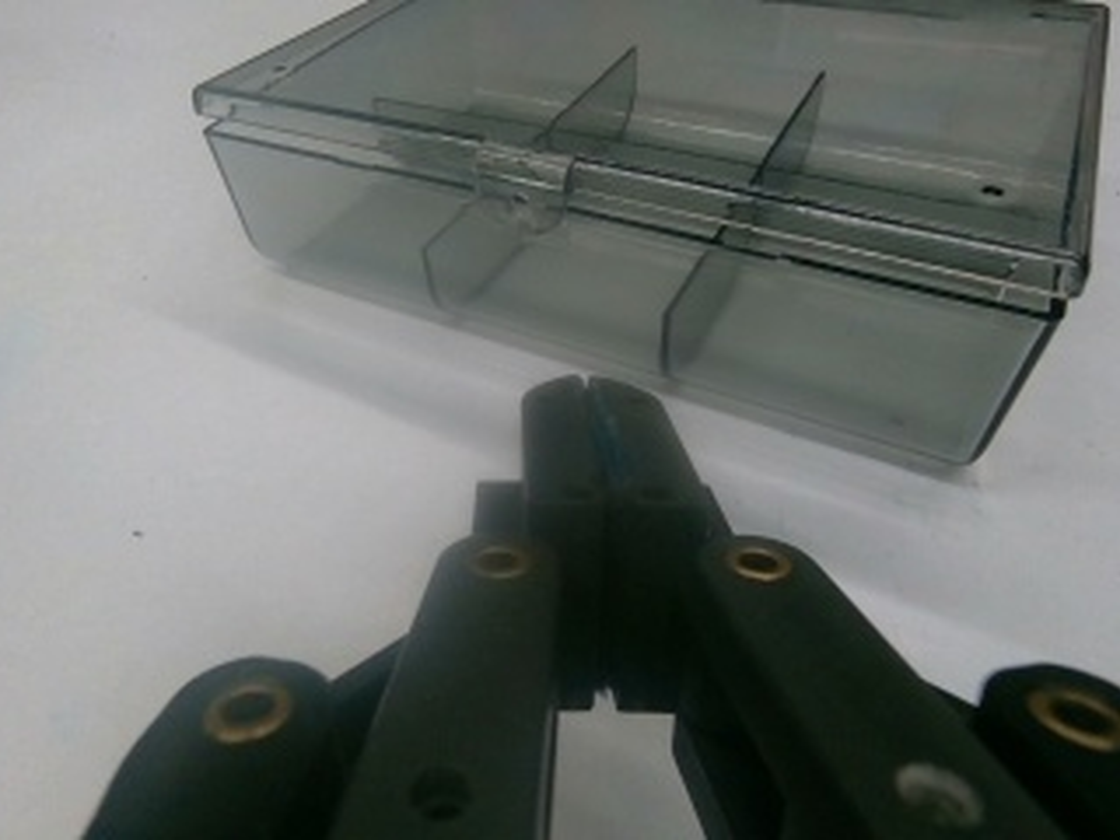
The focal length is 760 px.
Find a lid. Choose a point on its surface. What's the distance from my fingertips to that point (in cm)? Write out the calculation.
Where the fingertips would meet: pixel (583, 463), depth ~ 11.2 cm
Lid: pixel (855, 134), depth ~ 22.5 cm
Forward = object depth - fingertip depth = 22.5 - 11.2 = 11.3 cm
Right of the fingertips ~ 9.0 cm
Down from the fingertips ~ -9.1 cm
Straight-line distance = sqrt(forward**2 + right**2 + down**2) = sqrt(11.3**2 + 9.0**2 + (-9.1)**2) = 17.1 cm
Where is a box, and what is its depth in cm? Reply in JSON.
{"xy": [743, 197], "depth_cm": 12.9}
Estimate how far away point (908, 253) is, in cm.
11.9
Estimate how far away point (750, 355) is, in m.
0.15
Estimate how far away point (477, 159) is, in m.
0.15
